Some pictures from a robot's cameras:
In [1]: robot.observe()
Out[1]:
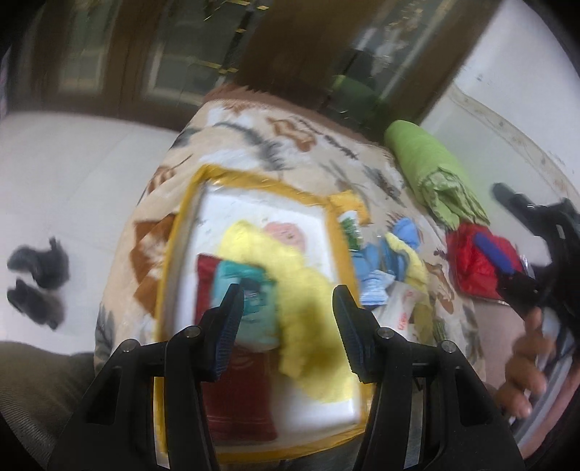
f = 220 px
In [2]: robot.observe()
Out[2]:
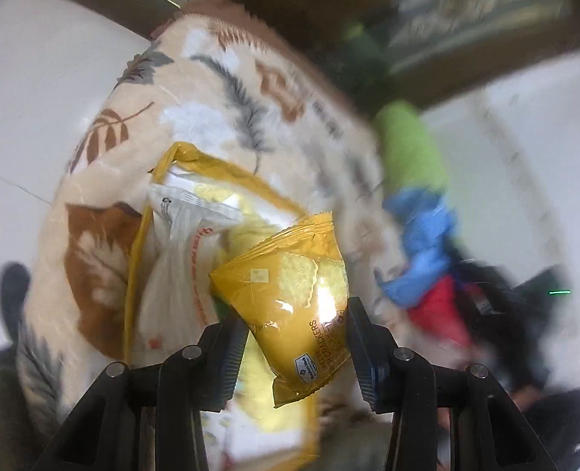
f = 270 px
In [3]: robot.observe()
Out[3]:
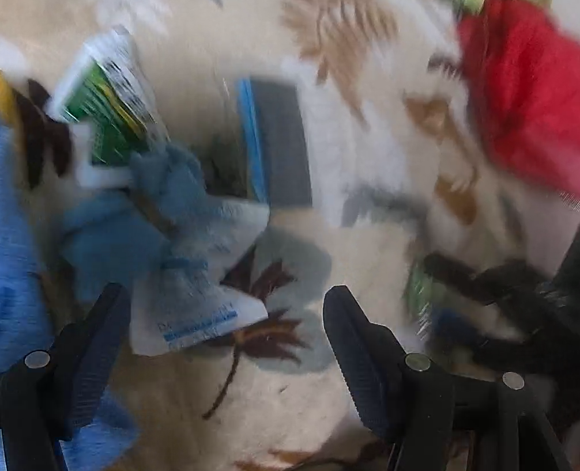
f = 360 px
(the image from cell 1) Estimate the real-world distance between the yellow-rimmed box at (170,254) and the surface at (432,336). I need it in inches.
16 in.
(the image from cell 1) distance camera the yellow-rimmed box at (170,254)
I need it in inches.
6 in.
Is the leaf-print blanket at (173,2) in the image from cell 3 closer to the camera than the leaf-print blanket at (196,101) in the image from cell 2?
Yep.
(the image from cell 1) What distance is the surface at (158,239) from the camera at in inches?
8 in.
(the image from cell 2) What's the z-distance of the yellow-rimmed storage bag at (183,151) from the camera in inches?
8 in.
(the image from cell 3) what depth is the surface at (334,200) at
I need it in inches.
9 in.
